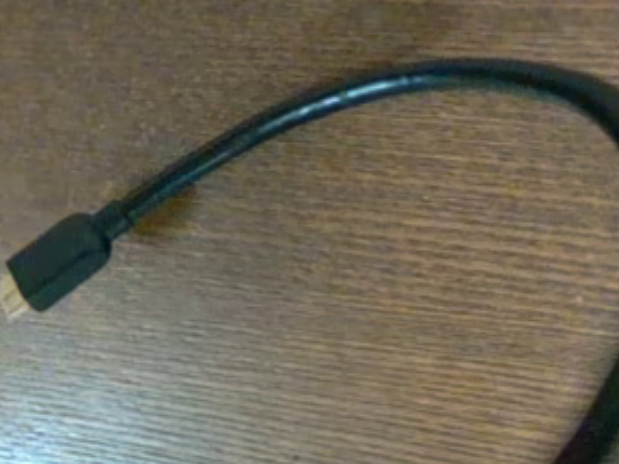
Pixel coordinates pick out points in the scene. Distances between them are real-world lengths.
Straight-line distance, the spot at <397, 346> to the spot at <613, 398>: 4.4 cm.
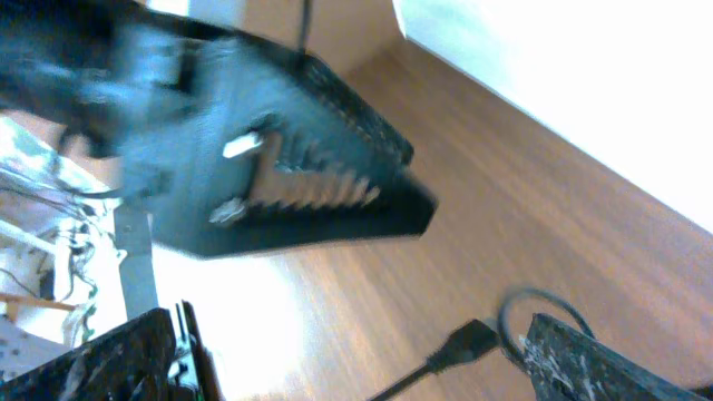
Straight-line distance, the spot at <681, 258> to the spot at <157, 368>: 62.5 cm.
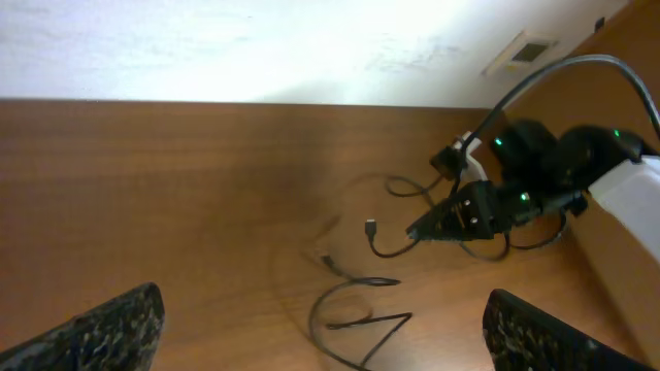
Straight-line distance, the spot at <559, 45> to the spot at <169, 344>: 103.6 cm.
